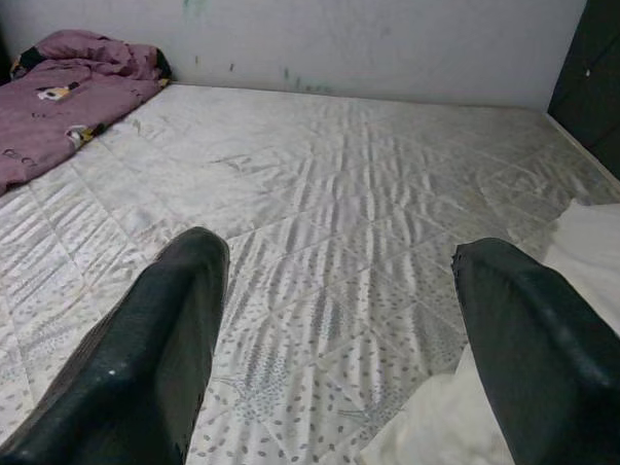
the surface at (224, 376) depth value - 49.8 centimetres.
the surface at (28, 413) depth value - 45.4 centimetres.
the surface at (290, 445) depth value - 43.3 centimetres.
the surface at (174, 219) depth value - 75.9 centimetres.
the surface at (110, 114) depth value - 109.8 centimetres.
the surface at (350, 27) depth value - 124.5 centimetres.
